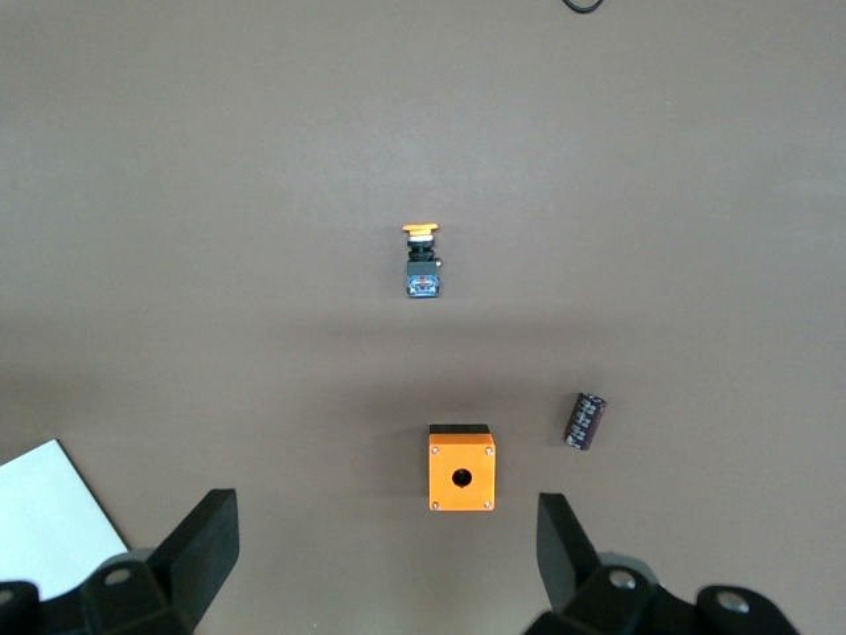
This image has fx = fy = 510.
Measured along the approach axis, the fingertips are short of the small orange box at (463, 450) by 14.9 inches.
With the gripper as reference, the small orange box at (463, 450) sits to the right.
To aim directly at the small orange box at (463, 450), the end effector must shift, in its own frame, down.
